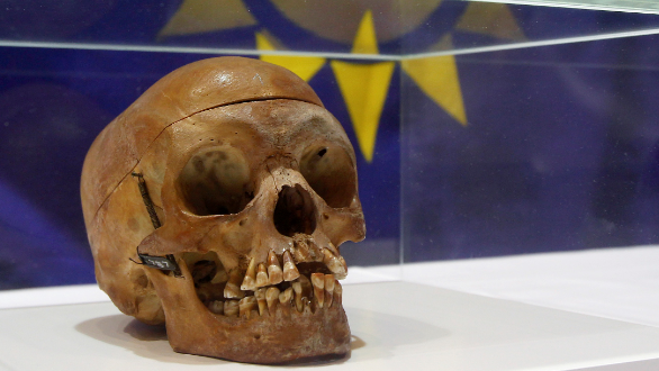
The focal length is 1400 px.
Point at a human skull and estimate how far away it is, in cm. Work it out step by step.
Position in the image: (226, 213)
Endpoints: (177, 71), (278, 361)
Apparent size = sqrt((278 - 177)**2 + (361 - 71)**2) = 307 px
Actual size ~ 18.6 cm
Distance = focal length * actual size / apparent size = 1400 * 18.6 / 307 = 84.8 cm
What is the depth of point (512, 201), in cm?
114.1
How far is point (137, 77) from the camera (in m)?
1.124
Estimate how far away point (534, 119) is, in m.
1.123
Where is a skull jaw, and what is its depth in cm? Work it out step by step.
Position in the image: (249, 332)
Endpoints: (165, 314), (350, 345)
Apparent size = sqrt((350 - 165)**2 + (345 - 314)**2) = 188 px
Actual size ~ 10.9 cm
Distance = focal length * actual size / apparent size = 1400 * 10.9 / 188 = 81.2 cm
